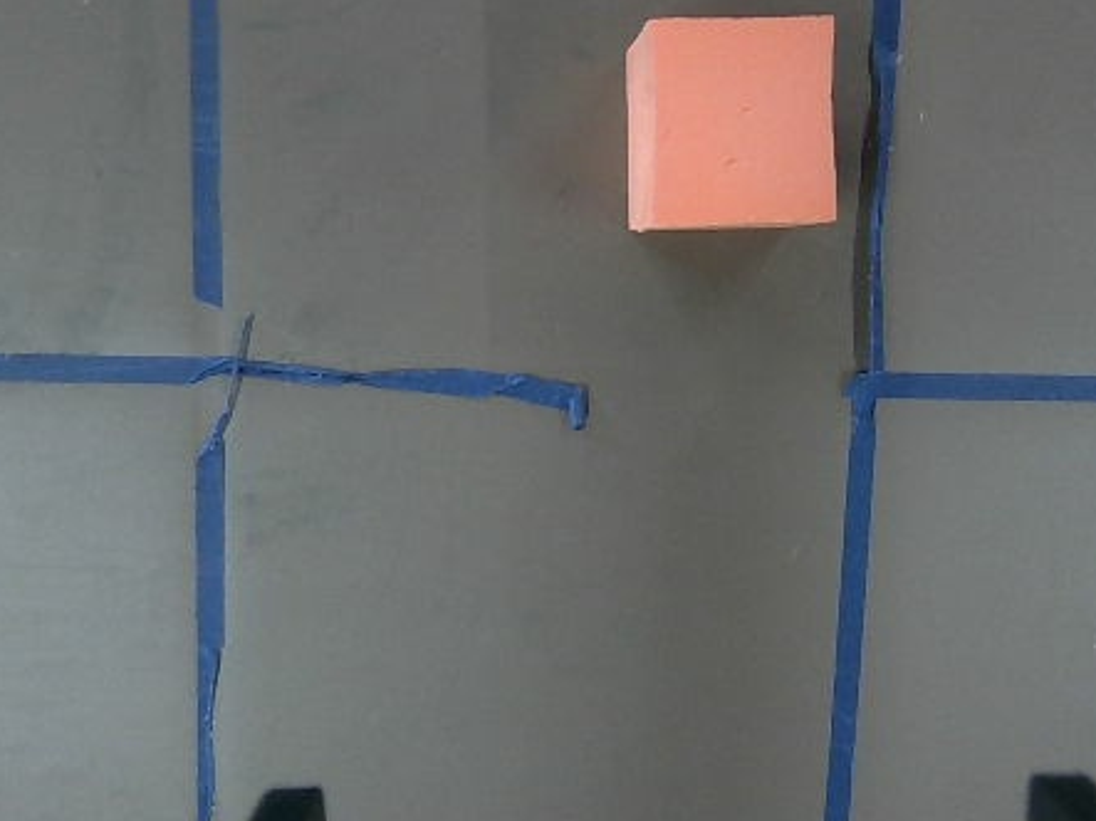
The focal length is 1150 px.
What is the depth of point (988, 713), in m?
0.443
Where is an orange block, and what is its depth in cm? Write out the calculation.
Location: (731, 95)
Endpoints: (729, 17), (732, 225)
Size in pixels = √((732 - 729)² + (225 - 17)²) = 208 px
Physical size ≈ 6.2 cm
Depth = focal length · physical size / size in pixels = 1150 · 6.2 / 208 = 34.3 cm
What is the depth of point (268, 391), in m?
0.410
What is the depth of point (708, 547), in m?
0.427
